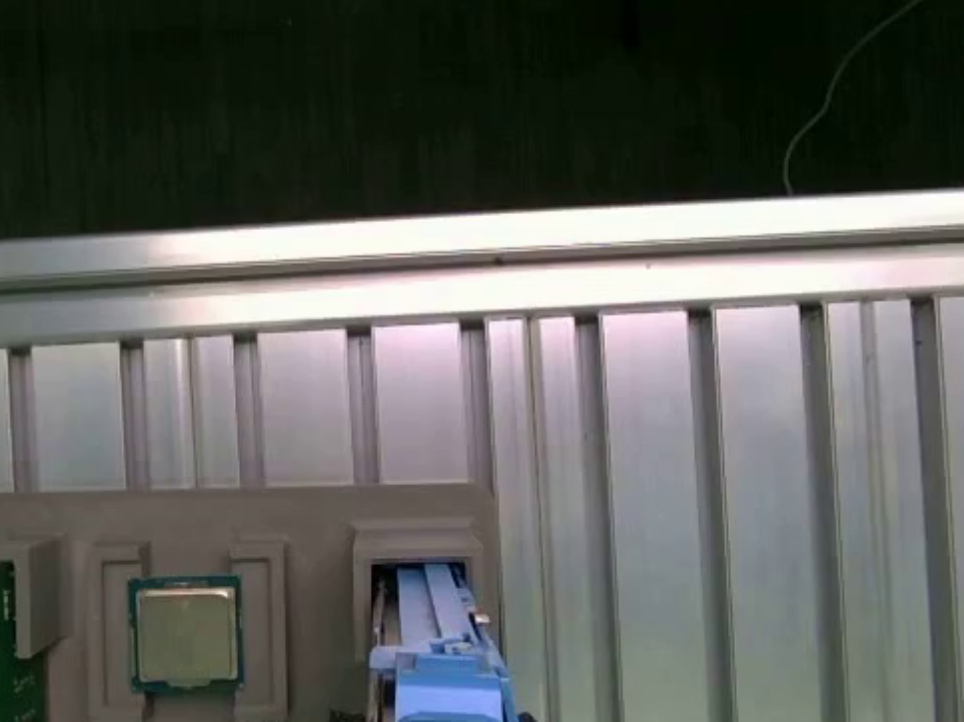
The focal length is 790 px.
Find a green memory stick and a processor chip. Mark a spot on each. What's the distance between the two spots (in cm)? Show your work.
Green memory stick: at (4, 719), depth ~ 24.4 cm
Processor chip: at (184, 633), depth ~ 25.4 cm
Gap in the image plane ~ 5.9 cm
Depth gap = 25.4 - 24.4 = 1.0 cm
Total distance = sqrt(gap in the image plane**2 + depth gap**2) = sqrt(5.9**2 + 1.0**2) = 6.0 cm
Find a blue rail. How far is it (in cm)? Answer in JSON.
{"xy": [448, 719], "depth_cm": 12.0}
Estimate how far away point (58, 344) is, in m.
0.274
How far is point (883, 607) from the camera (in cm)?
27.5
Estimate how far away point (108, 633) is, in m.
0.257
